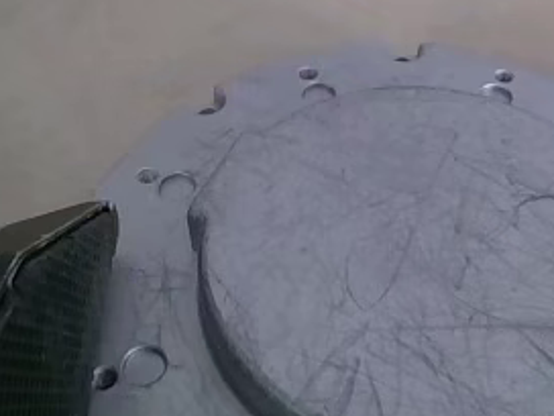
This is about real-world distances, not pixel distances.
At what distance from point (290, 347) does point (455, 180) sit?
3.0cm

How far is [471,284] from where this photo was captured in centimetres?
8.9

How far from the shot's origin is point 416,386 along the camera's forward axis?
0.08 m

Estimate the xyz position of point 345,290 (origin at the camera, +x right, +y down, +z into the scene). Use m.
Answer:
(0.008, 0.009, 0.089)

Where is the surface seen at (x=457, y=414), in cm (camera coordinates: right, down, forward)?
(1.8, 2.0, 7.9)

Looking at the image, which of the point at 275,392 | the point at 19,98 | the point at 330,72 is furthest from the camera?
the point at 19,98

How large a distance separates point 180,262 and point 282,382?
0.078 feet

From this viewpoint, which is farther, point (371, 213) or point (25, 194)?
point (25, 194)

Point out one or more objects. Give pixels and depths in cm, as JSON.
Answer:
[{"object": "lid", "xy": [426, 296], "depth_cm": 8.8}]

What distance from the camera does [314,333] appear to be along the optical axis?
86mm

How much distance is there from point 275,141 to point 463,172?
2.4 centimetres

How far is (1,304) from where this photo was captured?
6.9 centimetres

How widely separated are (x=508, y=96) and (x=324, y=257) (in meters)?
0.04

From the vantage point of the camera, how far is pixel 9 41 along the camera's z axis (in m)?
0.17

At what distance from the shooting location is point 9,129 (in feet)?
0.51

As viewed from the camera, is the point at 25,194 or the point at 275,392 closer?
the point at 275,392

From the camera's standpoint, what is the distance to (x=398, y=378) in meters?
0.08

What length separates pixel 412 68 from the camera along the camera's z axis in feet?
0.38
